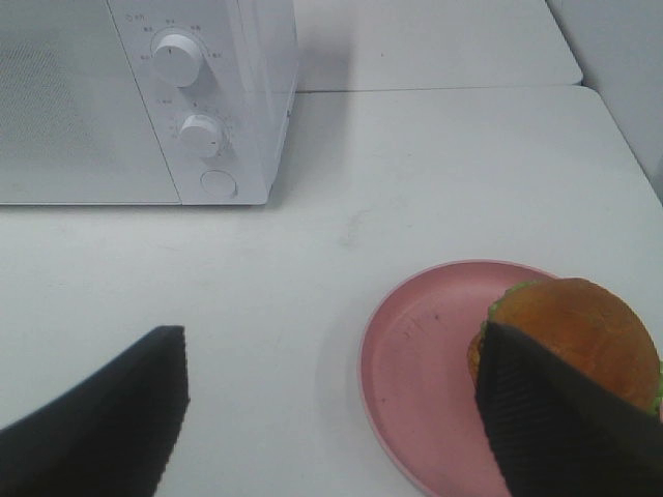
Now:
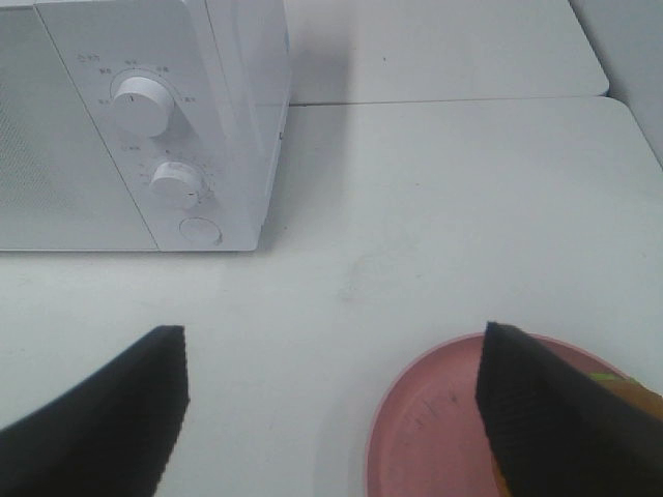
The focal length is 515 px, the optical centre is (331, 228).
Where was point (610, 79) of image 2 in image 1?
[584, 71]
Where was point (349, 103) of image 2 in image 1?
[350, 90]
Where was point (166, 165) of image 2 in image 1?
[193, 117]
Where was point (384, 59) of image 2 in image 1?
[382, 55]
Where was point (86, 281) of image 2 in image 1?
[116, 229]
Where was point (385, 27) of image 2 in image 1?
[384, 29]
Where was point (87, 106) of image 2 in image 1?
[130, 61]
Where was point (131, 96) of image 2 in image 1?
[169, 49]
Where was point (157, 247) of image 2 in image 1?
[180, 200]
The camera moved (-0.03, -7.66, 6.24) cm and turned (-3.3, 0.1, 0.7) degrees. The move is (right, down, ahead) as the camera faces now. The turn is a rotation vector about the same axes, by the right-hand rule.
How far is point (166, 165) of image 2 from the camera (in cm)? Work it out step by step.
In image 1: (193, 117)
Lens distortion: small
Without the rotation = (193, 117) rotated by (3.3, -0.1, -0.7) degrees = (189, 87)
Shift in y = 87 - 165 = -78 px
Pixels from centre = 87 - 228 = -141 px
Depth = (focal length × move down - pixels from centre × move ahead) / shift = (515 × (-7.66) - (-141) × 6.24) / (-78) = (-3944.9 - (-879.84)) / (-78) = -3065.06 / (-78) = 39.3 cm
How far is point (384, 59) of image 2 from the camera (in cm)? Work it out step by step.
In image 1: (382, 55)
Lens distortion: small
Without the rotation = (382, 55) rotated by (3.3, -0.1, -0.7) degrees = (380, 21)
Shift in y = 21 - 59 = -38 px
Pixels from centre = 21 - 228 = -207 px
Depth = (focal length × move down - pixels from centre × move ahead) / shift = (515 × (-7.66) - (-207) × 6.24) / (-38) = (-3944.9 - (-1291.68)) / (-38) = -2653.22 / (-38) = 69.8 cm
